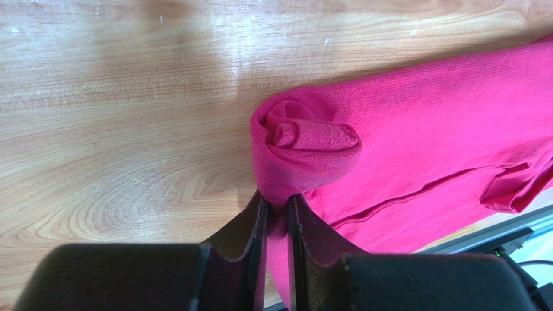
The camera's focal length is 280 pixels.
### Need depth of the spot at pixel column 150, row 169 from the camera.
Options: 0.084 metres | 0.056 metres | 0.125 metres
0.125 metres

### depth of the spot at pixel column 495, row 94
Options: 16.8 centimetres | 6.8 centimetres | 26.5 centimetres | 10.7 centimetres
16.8 centimetres

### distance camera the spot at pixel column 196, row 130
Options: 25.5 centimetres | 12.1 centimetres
12.1 centimetres

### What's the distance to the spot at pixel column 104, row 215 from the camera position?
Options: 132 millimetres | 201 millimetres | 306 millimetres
132 millimetres

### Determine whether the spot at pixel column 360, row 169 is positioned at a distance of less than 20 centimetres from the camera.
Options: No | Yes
Yes

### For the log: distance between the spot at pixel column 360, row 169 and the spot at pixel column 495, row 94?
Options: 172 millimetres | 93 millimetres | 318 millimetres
93 millimetres

